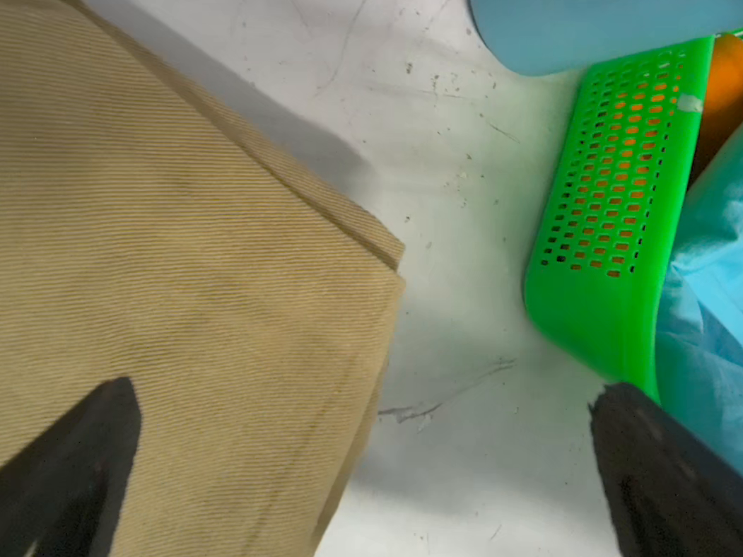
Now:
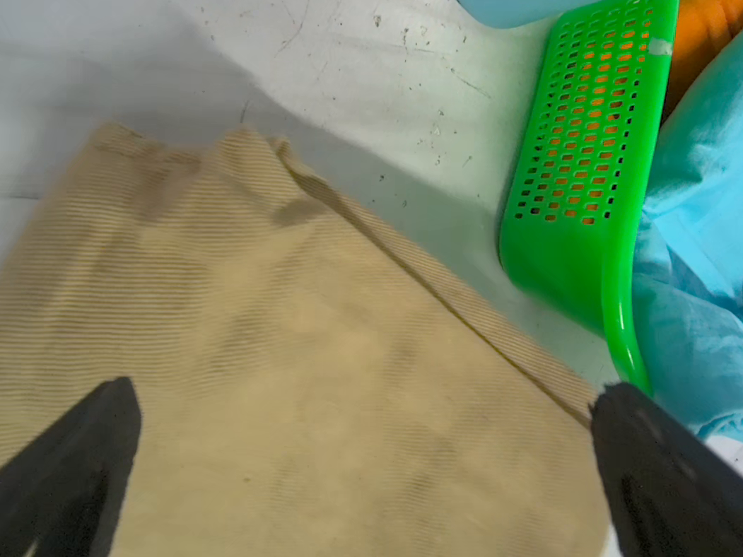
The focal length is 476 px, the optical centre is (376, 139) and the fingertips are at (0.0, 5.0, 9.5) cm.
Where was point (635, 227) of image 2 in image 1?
[660, 285]
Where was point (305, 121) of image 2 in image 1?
[335, 162]
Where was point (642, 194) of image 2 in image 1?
[669, 249]
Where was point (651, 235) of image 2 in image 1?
[682, 292]
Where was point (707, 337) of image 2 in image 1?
[737, 406]
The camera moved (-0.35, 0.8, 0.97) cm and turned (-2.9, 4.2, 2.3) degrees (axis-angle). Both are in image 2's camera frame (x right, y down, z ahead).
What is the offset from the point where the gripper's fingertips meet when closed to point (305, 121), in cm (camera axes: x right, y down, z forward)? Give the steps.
In image 1: (335, 162)
Lens distortion: small, but non-square pixels can throw off triangulation
Estimated depth ≈ 21.8 cm
Right of the camera = (x − centre x) × depth ÷ focal length = (305 − 376) × 21.8 ÷ 476 = -3.3 cm
Down from the camera = (y − centre y) × depth ÷ focal length = (121 − 139) × 21.8 ÷ 476 = -0.8 cm
Offset = (right, down, depth) − fingertips = (-3.3, -0.8, 21.8) − (0.0, 5.0, 9.5) = (-3.3, -5.8, 12.3) cm
Would closing now pinch that exact spot? no
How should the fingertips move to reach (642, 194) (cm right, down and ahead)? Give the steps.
In image 1: (669, 249)
Lens distortion: small
Corrected for the turn = (669, 249) rotated by (2.9, -4.2, -2.3) degrees = (624, 209)
Shift in x = 624 − 642 = -18 px
Pixels from centre = 624 − 376 = 248 px
Depth = (focal length × move right − pixels from centre × move ahead) ÷ shift = (476 × (-0.35) − 248 × 0.97) ÷ (-18) = (-166.6 − 240.56) ÷ (-18) = -407.16 ÷ (-18) = 22.6 cm
Right of the camera ≈ 12.6 cm
Down from the camera ≈ 2.4 cm
Offset = (right, down, depth) − fingertips = (12.6, 2.4, 22.6) − (0.0, 5.0, 9.5) = (12.6, -2.6, 13.1) cm
Would closing now pinch that exact spot? no
